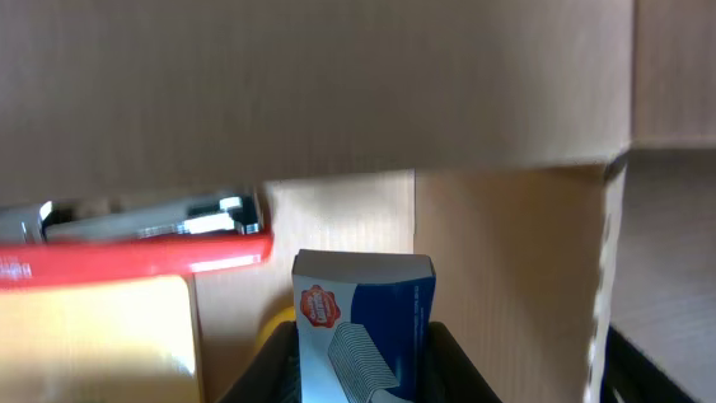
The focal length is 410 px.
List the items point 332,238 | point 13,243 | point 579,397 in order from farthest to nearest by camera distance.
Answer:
1. point 332,238
2. point 13,243
3. point 579,397

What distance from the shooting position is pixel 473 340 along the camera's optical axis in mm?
129

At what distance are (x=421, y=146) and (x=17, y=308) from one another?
0.488 feet

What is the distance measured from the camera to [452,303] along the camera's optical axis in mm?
141

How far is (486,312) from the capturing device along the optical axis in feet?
0.394

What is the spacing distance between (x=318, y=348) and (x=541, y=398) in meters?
0.057

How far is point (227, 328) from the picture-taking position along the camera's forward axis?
16.3 cm

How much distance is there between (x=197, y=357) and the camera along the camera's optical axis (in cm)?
15.7

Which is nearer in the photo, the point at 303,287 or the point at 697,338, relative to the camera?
the point at 303,287

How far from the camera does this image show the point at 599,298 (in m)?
0.080

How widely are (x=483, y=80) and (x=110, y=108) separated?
0.055 metres

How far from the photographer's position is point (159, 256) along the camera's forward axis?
5.28 inches

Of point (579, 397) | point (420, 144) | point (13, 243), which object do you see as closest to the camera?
point (420, 144)

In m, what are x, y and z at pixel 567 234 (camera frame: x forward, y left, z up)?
(0.085, -0.044, -0.007)

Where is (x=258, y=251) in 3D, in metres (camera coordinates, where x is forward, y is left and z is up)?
(0.142, 0.034, -0.017)

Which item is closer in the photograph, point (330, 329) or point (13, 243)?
point (330, 329)

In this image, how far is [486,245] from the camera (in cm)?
11.7

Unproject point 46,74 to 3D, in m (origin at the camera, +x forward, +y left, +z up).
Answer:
(0.053, 0.041, 0.017)

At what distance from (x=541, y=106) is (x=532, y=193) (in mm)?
32

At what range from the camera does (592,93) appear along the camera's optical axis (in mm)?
69

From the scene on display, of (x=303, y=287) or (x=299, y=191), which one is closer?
(x=303, y=287)

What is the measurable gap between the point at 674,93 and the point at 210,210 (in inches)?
4.95

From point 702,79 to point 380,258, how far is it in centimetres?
6.2
